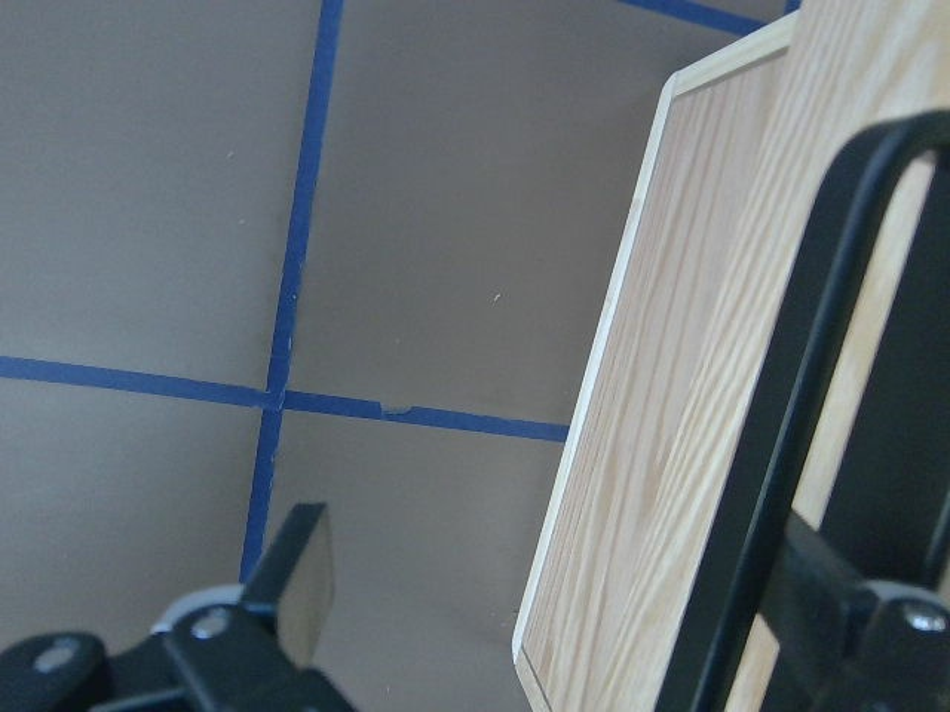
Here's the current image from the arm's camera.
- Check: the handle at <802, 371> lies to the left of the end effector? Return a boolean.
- False
